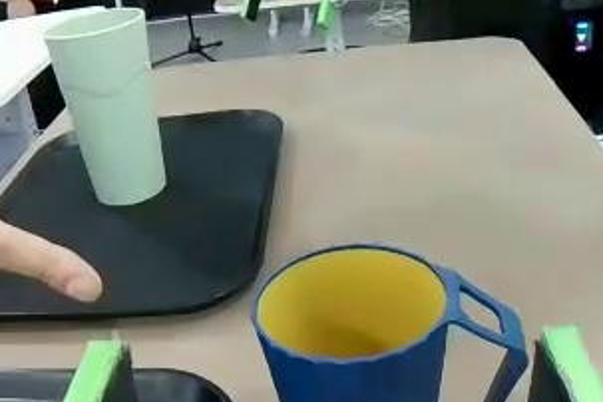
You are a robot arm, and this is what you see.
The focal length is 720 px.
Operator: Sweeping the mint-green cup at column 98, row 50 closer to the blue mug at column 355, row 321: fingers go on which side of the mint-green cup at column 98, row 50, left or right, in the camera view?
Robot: left
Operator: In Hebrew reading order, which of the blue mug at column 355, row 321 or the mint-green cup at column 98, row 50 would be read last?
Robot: the mint-green cup
